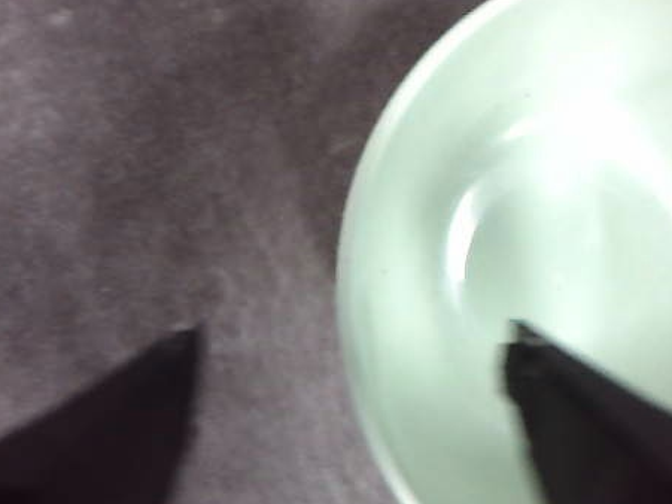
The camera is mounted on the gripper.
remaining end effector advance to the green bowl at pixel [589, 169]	7.3cm.
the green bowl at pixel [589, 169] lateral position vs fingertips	Right 6.8cm.
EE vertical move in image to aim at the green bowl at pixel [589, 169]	Up.
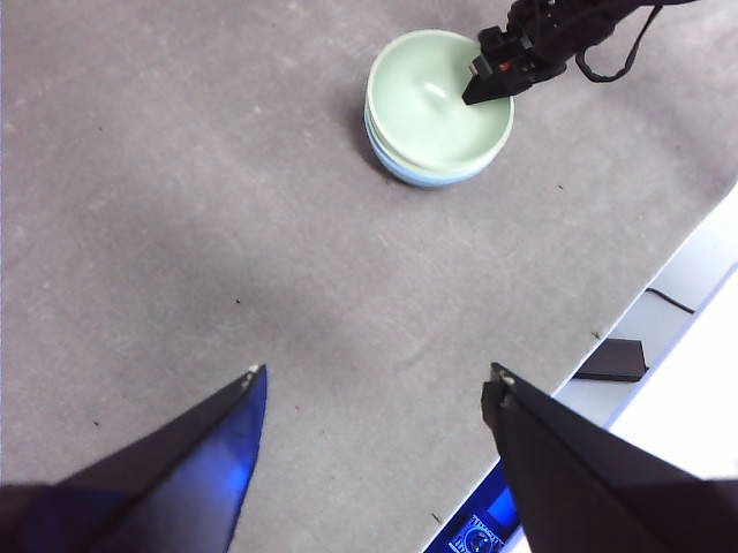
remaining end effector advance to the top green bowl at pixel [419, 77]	44.1cm.
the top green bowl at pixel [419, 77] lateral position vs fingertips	Right 4.1cm.
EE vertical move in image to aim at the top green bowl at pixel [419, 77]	Up.
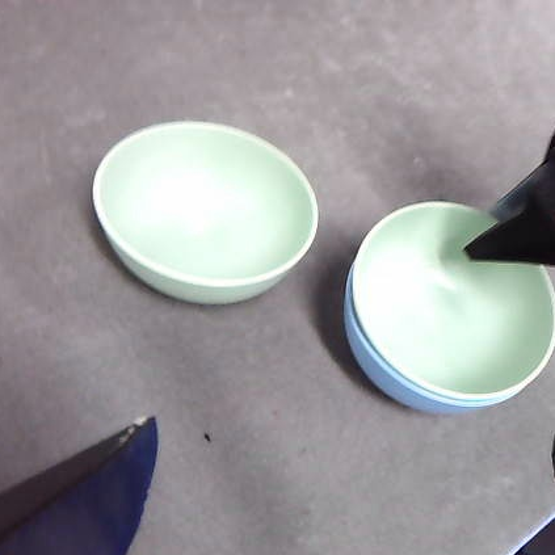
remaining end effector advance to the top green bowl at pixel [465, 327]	28.6cm.
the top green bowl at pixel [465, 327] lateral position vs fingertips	Right 7.6cm.
